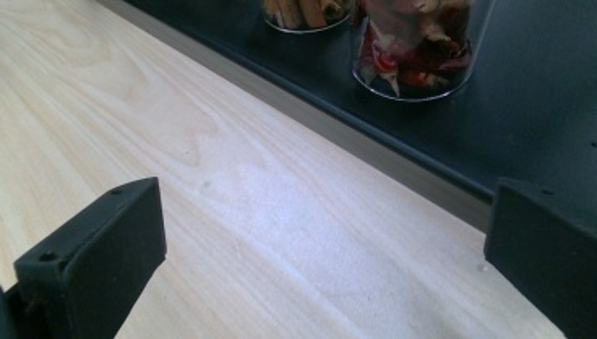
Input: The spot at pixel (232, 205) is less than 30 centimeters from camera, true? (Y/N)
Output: Y.
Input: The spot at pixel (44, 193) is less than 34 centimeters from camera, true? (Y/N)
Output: Y.
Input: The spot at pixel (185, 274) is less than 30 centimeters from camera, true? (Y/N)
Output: Y.
